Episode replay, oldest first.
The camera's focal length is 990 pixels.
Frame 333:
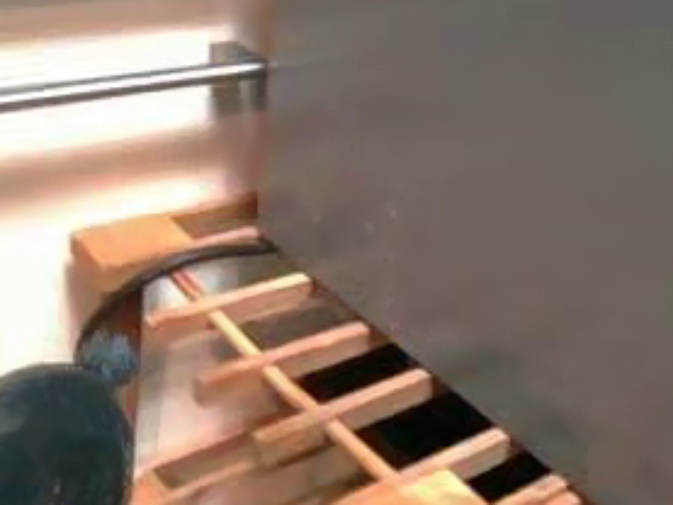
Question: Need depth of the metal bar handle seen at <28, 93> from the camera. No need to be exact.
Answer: Around 41 cm.

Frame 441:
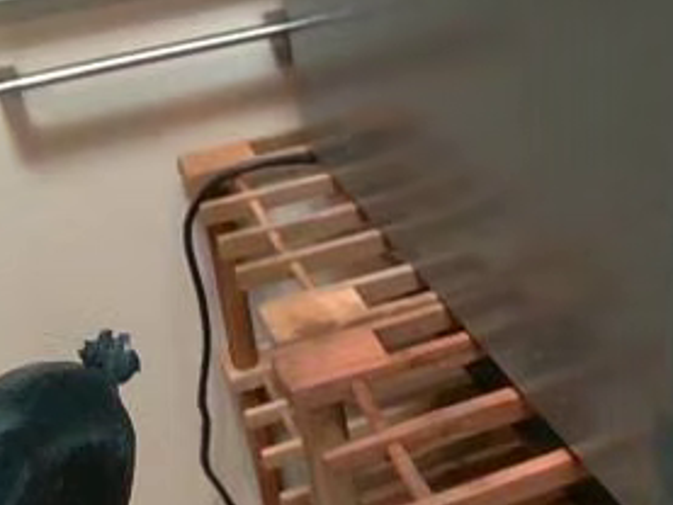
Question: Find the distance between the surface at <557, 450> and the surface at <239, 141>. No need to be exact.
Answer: Around 37 cm.

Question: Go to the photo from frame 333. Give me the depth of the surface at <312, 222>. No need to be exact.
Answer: Around 47 cm.

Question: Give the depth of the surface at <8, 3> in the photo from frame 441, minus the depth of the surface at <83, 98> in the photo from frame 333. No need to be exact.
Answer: 19 cm.

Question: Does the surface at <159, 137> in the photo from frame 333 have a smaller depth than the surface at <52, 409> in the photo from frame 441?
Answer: No.

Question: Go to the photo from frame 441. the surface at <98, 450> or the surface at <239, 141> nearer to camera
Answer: The surface at <98, 450>.

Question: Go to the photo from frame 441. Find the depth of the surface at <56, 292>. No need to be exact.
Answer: Around 71 cm.

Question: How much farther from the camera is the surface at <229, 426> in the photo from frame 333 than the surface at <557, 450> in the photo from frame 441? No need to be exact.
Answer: 15 cm.

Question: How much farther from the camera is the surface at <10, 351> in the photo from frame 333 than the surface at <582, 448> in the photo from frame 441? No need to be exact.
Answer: 10 cm.

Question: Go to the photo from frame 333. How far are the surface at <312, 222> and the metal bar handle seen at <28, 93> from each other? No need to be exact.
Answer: Around 14 cm.

